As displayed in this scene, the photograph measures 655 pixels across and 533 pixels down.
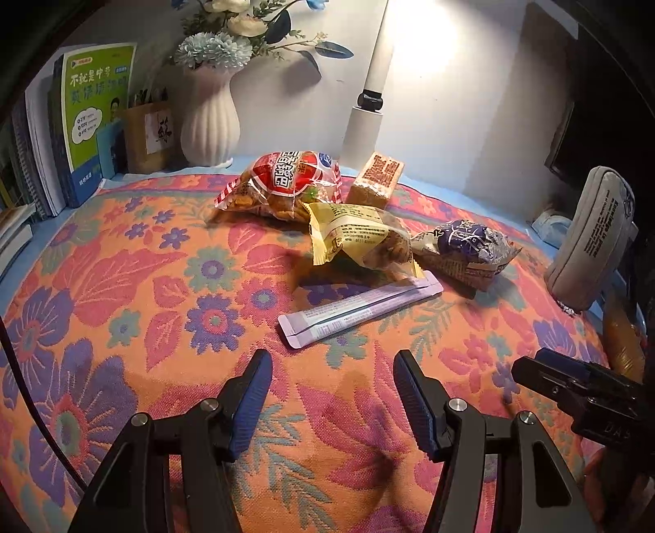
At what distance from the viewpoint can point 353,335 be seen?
0.520 feet

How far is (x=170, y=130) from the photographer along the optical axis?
29.2 centimetres

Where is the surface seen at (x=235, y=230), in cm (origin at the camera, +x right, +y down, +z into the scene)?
(-8.5, -5.4, 21.2)

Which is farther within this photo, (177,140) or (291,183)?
(177,140)

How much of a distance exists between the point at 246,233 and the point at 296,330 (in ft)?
0.368

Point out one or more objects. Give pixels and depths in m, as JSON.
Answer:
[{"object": "red bag", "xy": [287, 185], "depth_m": 0.205}, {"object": "orange block pack", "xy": [375, 181], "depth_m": 0.211}, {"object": "flat lilac sachet", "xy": [360, 312], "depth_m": 0.165}, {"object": "flowered cloth", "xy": [123, 287], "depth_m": 0.143}, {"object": "white vase", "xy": [211, 123], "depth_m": 0.261}, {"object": "white lamp post", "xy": [369, 111], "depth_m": 0.280}]

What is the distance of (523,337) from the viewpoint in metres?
0.184

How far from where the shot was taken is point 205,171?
0.270 m

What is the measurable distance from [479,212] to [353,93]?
0.939ft

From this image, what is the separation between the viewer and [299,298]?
0.172 metres

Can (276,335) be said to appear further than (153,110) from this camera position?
No

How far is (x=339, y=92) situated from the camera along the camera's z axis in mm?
315

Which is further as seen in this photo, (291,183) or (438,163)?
(438,163)

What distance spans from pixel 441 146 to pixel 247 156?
0.355 meters

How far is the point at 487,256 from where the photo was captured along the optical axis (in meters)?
0.180

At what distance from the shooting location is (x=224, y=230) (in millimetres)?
209

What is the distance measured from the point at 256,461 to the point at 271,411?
0.029 metres

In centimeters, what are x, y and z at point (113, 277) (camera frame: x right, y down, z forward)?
(-17.2, -1.0, 14.6)
